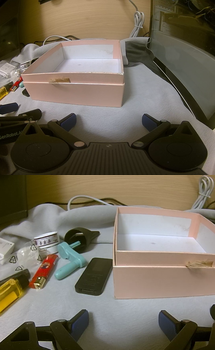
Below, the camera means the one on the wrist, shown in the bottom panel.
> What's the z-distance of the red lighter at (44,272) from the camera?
22.6cm.
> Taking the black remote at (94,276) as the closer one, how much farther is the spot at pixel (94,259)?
4.0cm.
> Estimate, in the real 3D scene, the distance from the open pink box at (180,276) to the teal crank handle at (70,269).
16.1cm.
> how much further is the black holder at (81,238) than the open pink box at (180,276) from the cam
12.8cm.
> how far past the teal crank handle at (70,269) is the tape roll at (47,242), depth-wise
4.3cm.
